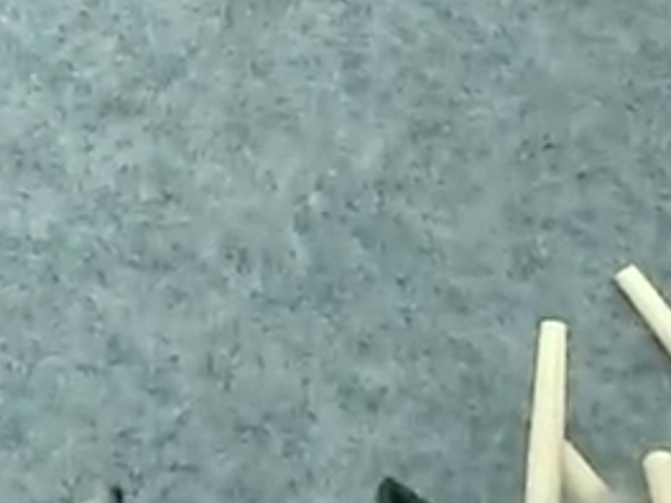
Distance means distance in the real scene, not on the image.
### Distance from pixel column 529, row 67 to pixel column 539, row 460? No need to be exact.
Approximately 8 centimetres.

### What depth does the camera see pixel column 539, row 460 at? No need to be exact.
Approximately 20 centimetres.

### What's the camera depth reading for pixel column 54, row 103? No need to be exact.
Approximately 21 centimetres.

### Tell me the distance from the viewpoint to pixel column 154, row 317. No need to be exact.
Approximately 20 centimetres.

### Quick one: depth of pixel column 452, row 85? No need to be exact.
Approximately 23 centimetres.

